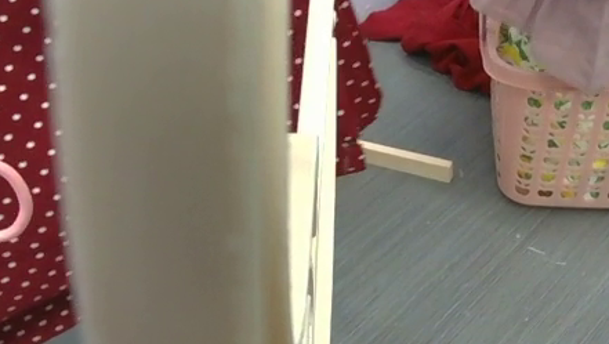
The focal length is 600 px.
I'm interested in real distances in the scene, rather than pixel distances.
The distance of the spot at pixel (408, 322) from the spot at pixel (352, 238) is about 3.5 in.
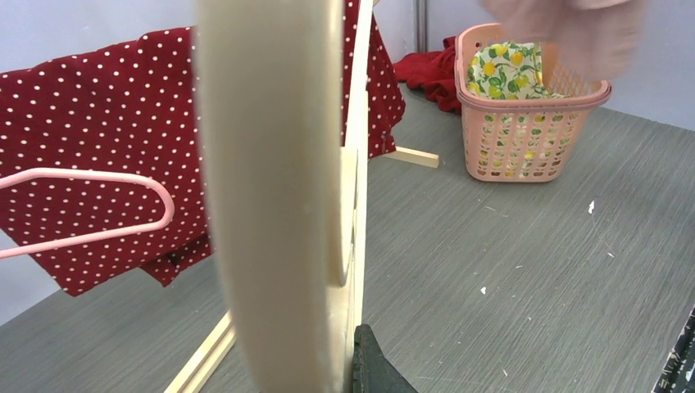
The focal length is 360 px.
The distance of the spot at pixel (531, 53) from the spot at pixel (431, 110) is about 6.4 in.
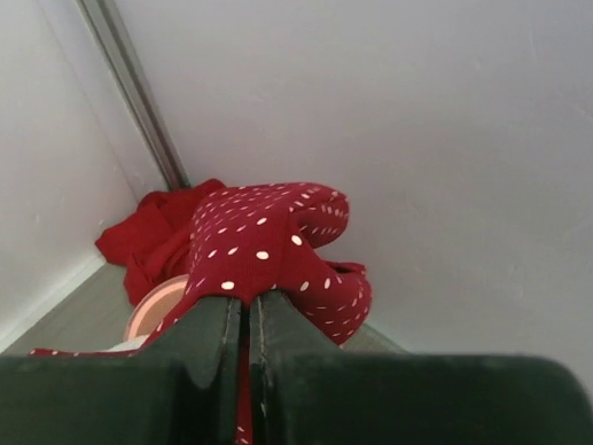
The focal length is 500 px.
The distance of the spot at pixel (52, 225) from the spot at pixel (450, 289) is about 20.2 in.
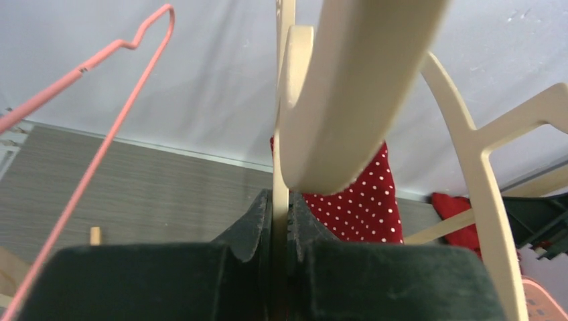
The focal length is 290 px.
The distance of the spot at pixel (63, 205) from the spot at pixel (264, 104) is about 15.1 in.
